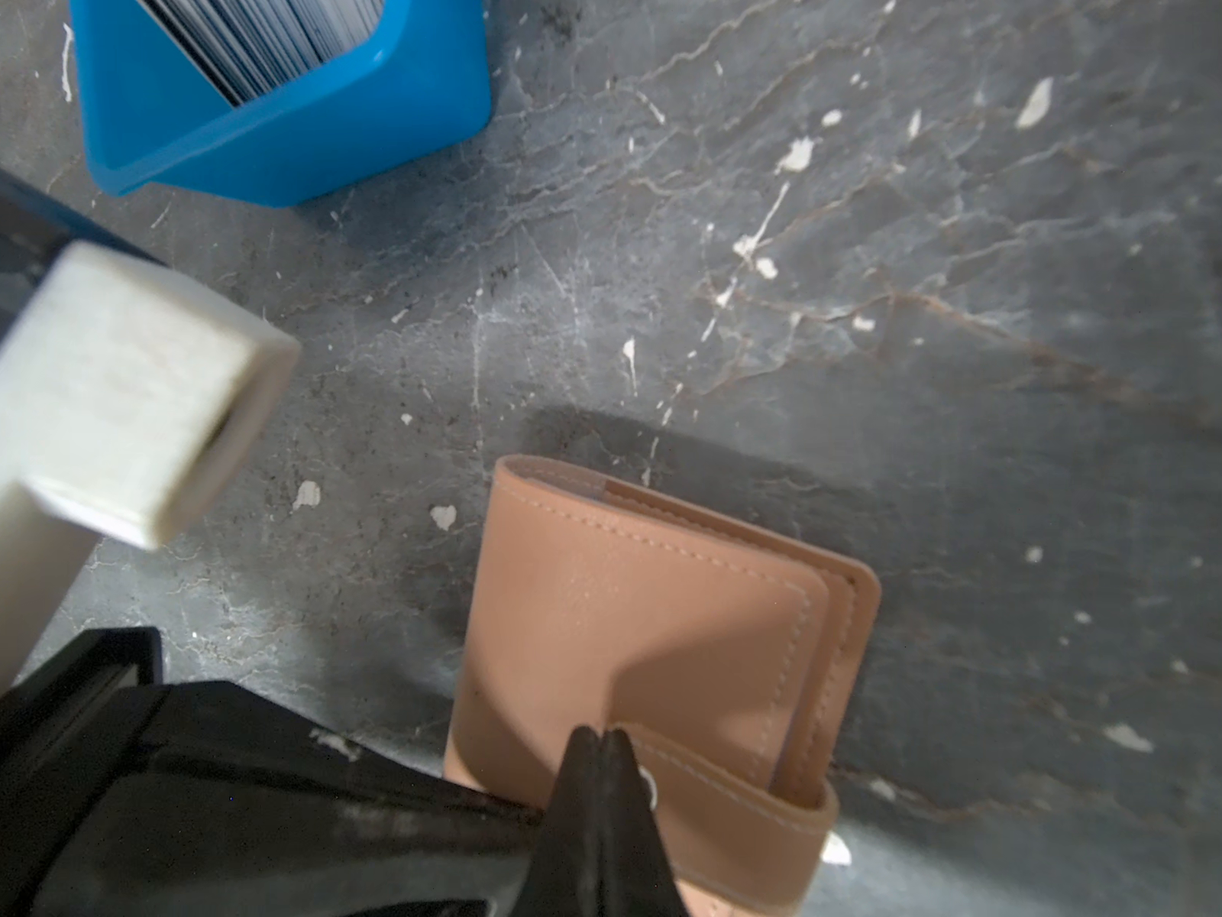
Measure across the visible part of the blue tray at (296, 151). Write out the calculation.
Physical size ≈ 9.4 cm
Opposite edges: (80, 103), (489, 103)
Size in the image = 489 − 80 = 409 px
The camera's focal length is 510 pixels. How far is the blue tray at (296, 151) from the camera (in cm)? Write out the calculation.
Distance from the camera = focal length × physical size / size in the image = 510 × 9.4 / 409 = 11.7 cm
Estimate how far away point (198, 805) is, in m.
0.080
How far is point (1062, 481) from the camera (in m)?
0.088
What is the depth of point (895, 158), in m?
0.094
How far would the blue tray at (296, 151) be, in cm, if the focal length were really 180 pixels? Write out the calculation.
Distance from the camera = focal length × physical size / size in the image = 180 × 9.4 / 409 = 4.1 cm
